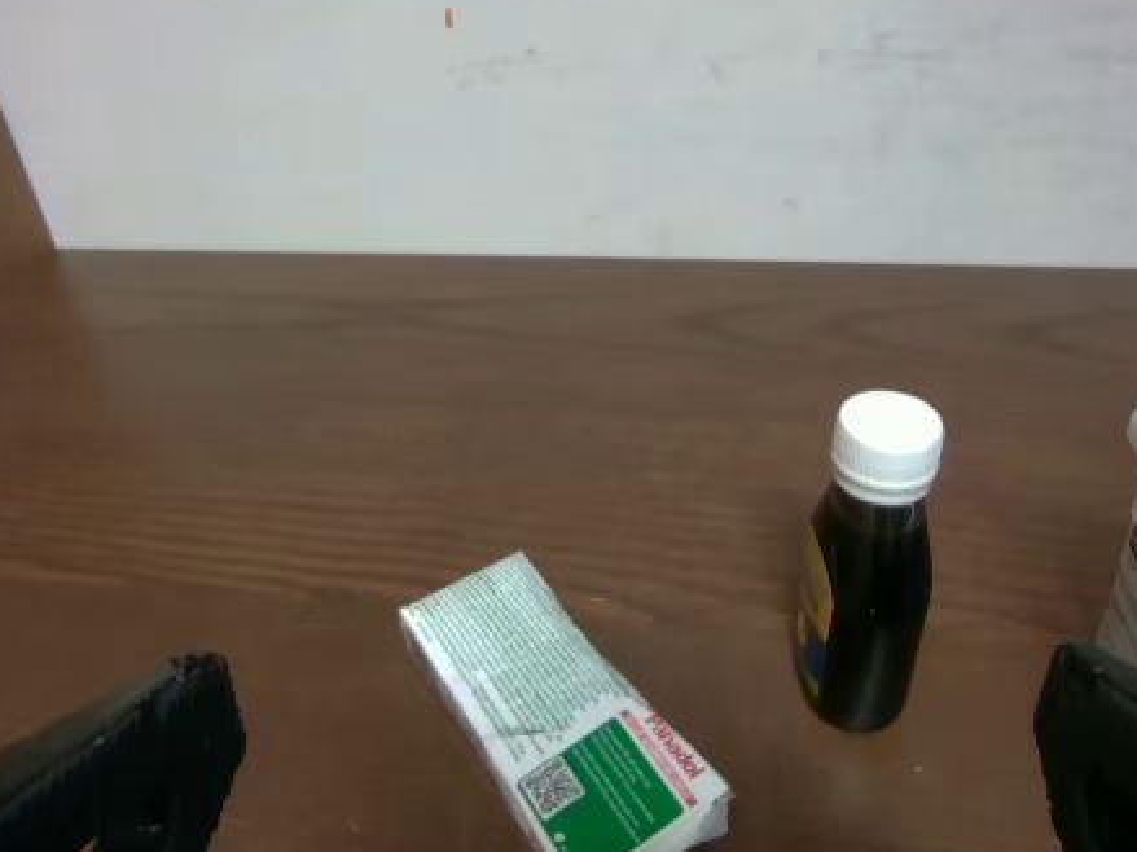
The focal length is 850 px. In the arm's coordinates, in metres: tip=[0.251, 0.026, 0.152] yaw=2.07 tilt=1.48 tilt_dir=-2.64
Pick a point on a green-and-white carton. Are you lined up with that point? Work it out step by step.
Green-and-white carton: at (615, 793)
Going straight down, the gripper lands: below the image
Gap right in the image ~ -0.001 m
Gap up in the image ~ 0.075 m
Image right, in the arm's axes = (cos(yaw), sin(yaw)) = (cos(2.07), sin(2.07)) = (-0.479, 0.878)
Image up, in the arm's axes = (-sin(yaw), cos(yaw)) = (-0.878, -0.479)
Move = gap right * image right + gap up * image up = -0.001 * (-0.479, 0.878) + 0.075 * (-0.878, -0.479) = (-0.065, -0.037) m
Goal = tip + move = (0.251, 0.026) + (-0.065, -0.037) = (0.186, -0.011) m
Length of the move = sqrt((-0.065)**2 + (-0.037)**2) = 0.075 m
Lined up (within 0.02 m)? 0.075 >= 0.02, so no
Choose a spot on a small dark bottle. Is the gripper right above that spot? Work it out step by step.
Small dark bottle: at (866, 563)
Going straight down, the gripper lands: below the image
Gap right in the image ~ 0.071 m
Gap up in the image ~ 0.118 m
Image right, in the arm's axes = (cos(yaw), sin(yaw)) = (cos(2.07), sin(2.07)) = (-0.479, 0.878)
Image up, in the arm's axes = (-sin(yaw), cos(yaw)) = (-0.878, -0.479)
Move = gap right * image right + gap up * image up = 0.071 * (-0.479, 0.878) + 0.118 * (-0.878, -0.479) = (-0.138, 0.006) m
Goal = tip + move = (0.251, 0.026) + (-0.138, 0.006) = (0.113, 0.032) m
Length of the move = sqrt((-0.138)**2 + 0.006**2) = 0.138 m
Lined up (within 0.02 m)? 0.138 >= 0.02, so no
